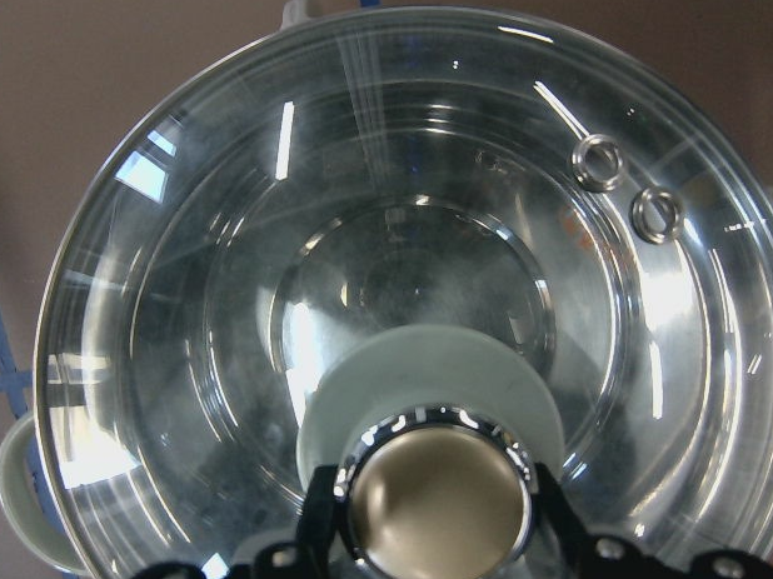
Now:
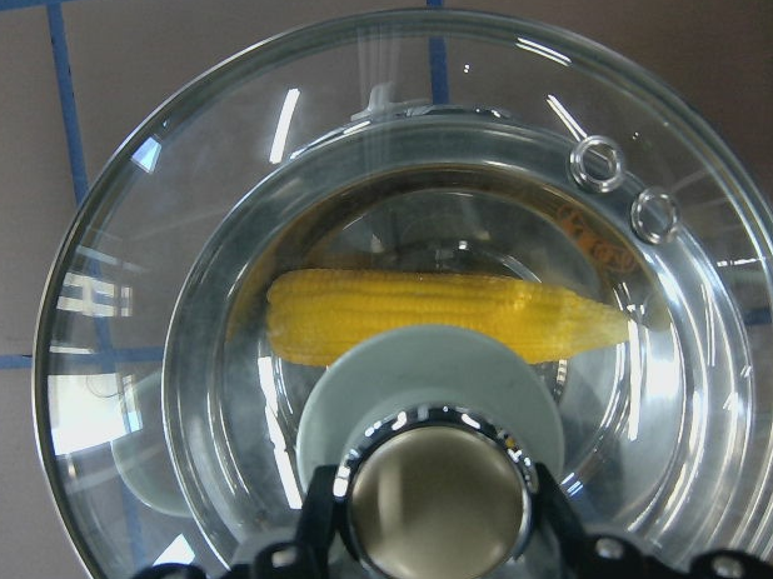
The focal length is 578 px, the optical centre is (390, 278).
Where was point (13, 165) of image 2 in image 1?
out of view
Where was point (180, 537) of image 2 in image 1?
out of view
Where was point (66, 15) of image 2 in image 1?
out of view
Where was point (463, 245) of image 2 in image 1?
[422, 196]
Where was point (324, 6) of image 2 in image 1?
out of view
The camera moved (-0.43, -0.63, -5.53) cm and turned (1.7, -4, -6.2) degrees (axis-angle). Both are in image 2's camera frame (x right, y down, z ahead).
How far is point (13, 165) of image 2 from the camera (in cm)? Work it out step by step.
Match in image 1: out of view, so can't triangulate
Depth by eye ~ 38.6 cm
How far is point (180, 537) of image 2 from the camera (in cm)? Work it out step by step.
Match in image 1: out of view, so can't triangulate
Depth by eye ~ 21.6 cm
